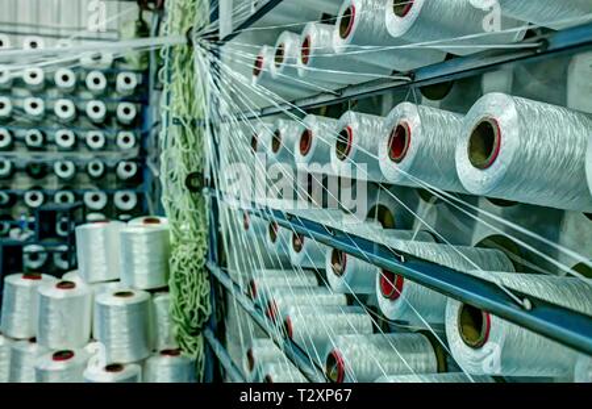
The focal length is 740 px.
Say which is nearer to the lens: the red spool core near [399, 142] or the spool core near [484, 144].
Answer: Looks like the spool core.
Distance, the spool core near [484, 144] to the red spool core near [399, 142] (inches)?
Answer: Somewhere around 4.6in.
